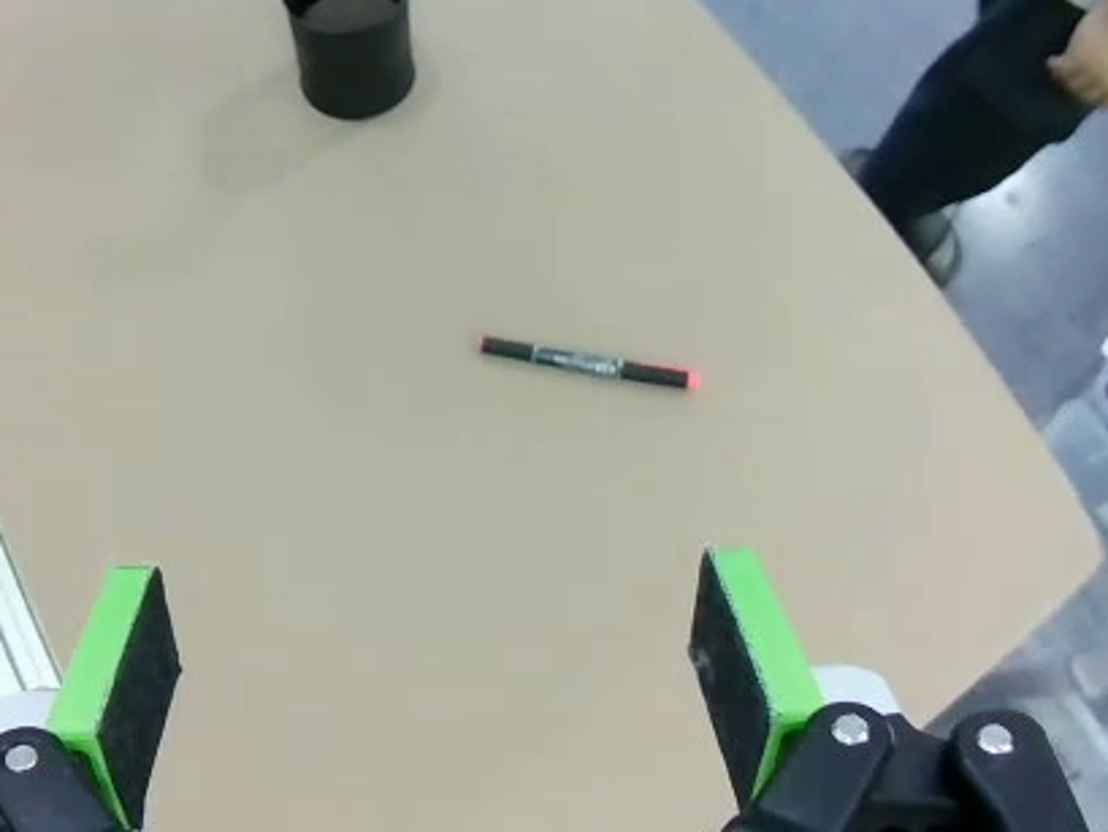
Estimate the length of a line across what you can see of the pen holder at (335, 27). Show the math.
Real span ≈ 7.1 cm
Edges: (292, 30), (406, 23)
Span in pixels = √((406 - 292)² + (30 - 23)²) = 114 px
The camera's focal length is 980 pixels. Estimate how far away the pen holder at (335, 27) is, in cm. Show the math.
Depth = focal length · real span / span in pixels = 980 · 7.1 / 114 = 61.0 cm
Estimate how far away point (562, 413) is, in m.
0.579
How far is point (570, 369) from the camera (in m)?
0.589
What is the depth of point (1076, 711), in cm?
111.0
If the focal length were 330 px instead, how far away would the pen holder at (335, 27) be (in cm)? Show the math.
Depth = focal length · real span / span in pixels = 330 · 7.1 / 114 = 20.6 cm
